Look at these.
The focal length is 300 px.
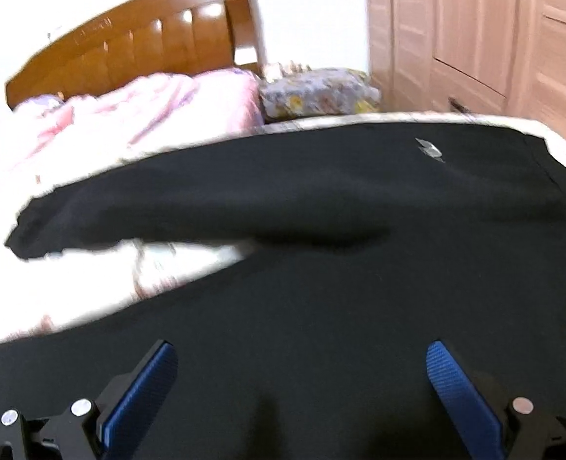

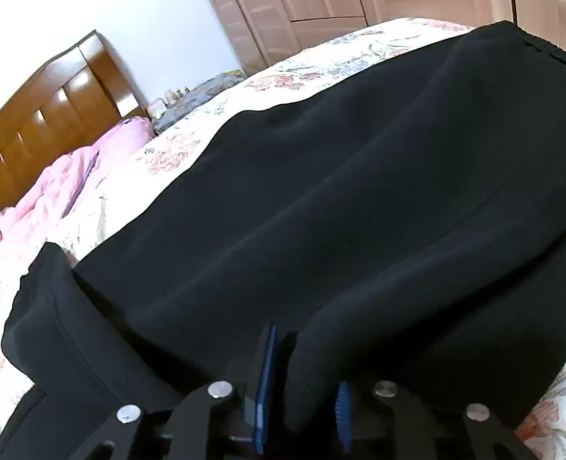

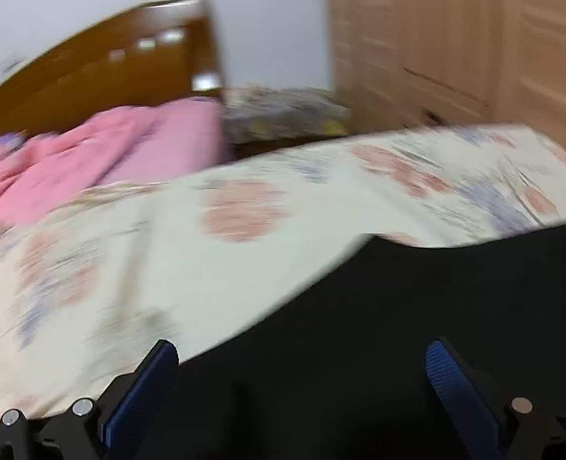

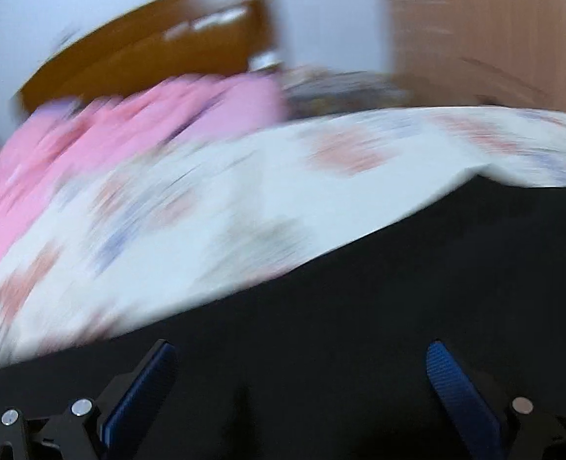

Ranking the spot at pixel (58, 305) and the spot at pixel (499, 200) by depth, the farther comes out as the spot at pixel (58, 305).
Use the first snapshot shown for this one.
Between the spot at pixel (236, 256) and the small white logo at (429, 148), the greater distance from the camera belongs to the small white logo at (429, 148).
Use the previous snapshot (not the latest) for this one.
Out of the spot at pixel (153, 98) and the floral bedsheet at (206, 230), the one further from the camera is the spot at pixel (153, 98).
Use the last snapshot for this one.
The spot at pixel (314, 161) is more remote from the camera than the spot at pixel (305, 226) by seven centimetres.
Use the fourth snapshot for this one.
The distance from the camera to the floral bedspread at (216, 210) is twenty-nine centimetres.
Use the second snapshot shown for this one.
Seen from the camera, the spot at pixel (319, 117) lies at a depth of twenty-two centimetres.
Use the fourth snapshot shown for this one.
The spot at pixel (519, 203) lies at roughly eighteen centimetres from the camera.
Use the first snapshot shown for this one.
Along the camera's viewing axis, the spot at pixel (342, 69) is one hundred forty-one centimetres out.
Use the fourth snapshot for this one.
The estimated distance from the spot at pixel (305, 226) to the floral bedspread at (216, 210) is nine centimetres.
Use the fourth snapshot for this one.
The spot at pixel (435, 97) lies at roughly one hundred six centimetres from the camera.
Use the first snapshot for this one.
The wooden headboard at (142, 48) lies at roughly one hundred thirty-eight centimetres from the camera.
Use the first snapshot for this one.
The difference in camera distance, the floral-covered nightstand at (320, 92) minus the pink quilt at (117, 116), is twenty centimetres.
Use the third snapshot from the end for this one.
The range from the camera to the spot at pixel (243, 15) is one hundred nineteen centimetres.
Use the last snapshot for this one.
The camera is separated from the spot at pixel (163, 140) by seventy-eight centimetres.
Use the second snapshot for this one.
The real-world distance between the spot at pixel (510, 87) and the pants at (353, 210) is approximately sixteen centimetres.
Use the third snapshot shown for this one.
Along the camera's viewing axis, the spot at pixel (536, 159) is thirty-three centimetres out.
